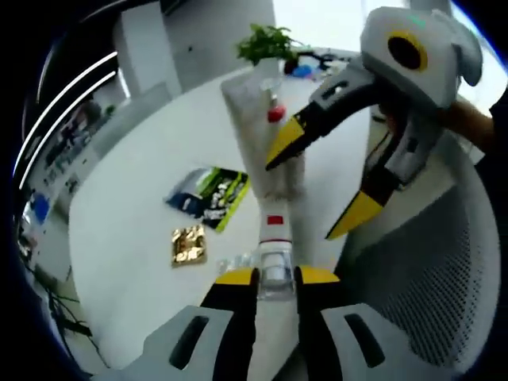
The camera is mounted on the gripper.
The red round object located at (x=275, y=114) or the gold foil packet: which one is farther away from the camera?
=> The gold foil packet
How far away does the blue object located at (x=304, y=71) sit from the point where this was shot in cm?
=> 72.1 cm
